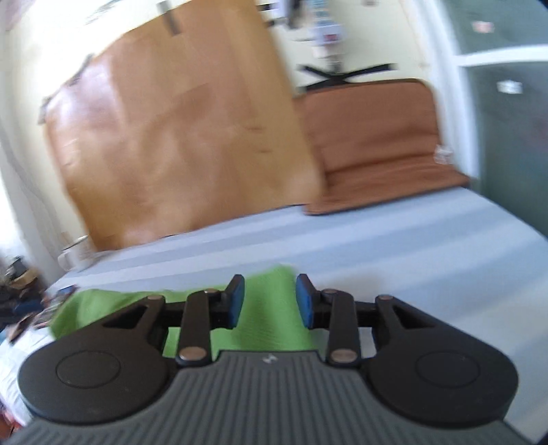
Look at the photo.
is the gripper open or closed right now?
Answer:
it's open
What distance is point (396,82) from the camera at, in cm? Tell me briefly.
Answer:
45.9 centimetres.
Which is the more faraway one, point (180,134) or point (267,20)? Tell me briefly.
Answer:
Point (180,134) is further away.
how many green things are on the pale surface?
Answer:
there's one green thing on it.
nearer the camera? the spot at (373,144) or point (461,194)
Tell me briefly.
Answer:
point (461,194)
At what distance from the camera does point (478,233) appear, in cm? Tell me briefly.
Answer:
Its depth is about 24.5 centimetres.
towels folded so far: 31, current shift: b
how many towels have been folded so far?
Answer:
31 towels have been folded so far.
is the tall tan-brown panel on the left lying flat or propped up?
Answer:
propped up
